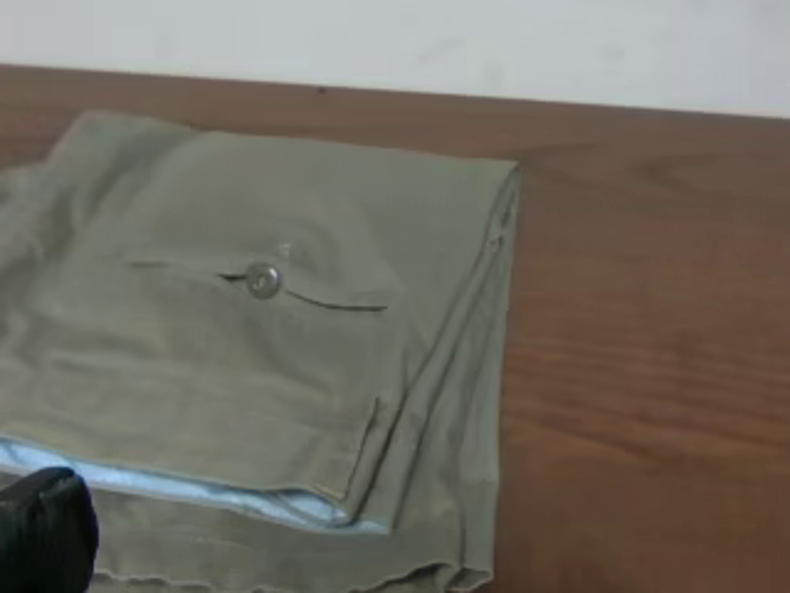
how far the button from gripper fingers
Roughly is fine. Use a full sentence.
From the fingertips, the distance to the button comes to 292 mm.

how far the grey cloth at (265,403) from gripper fingers
Roughly is fine. Use a full sentence.
From the fingertips, the distance to the grey cloth comes to 225 mm.

